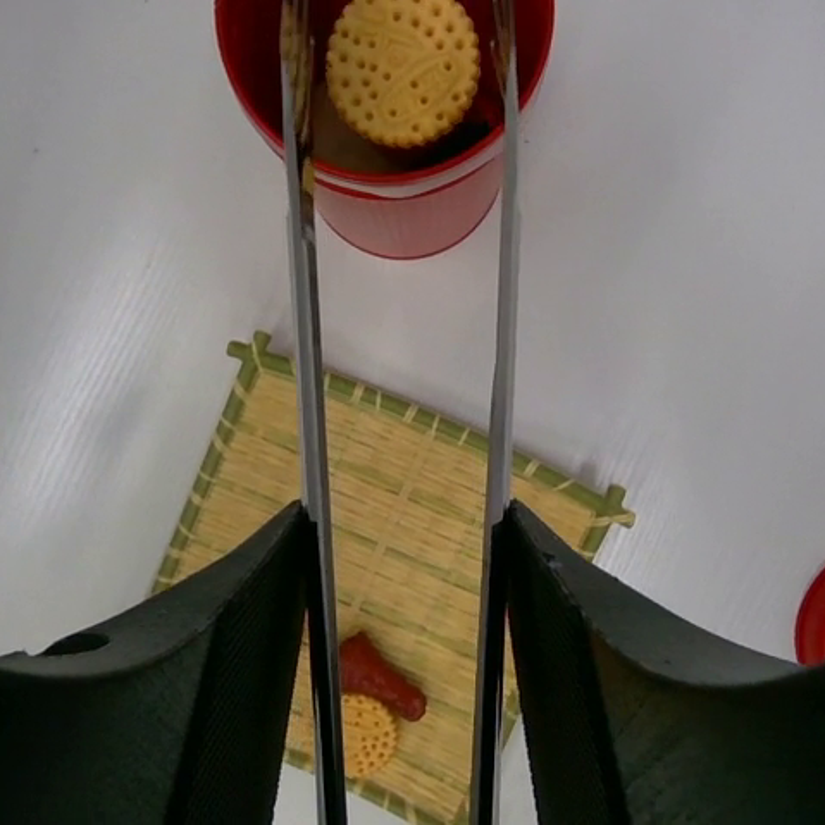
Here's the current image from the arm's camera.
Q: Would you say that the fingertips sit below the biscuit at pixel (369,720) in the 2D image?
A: no
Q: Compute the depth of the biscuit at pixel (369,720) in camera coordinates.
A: 362 mm
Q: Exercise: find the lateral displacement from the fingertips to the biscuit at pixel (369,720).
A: left: 23 mm
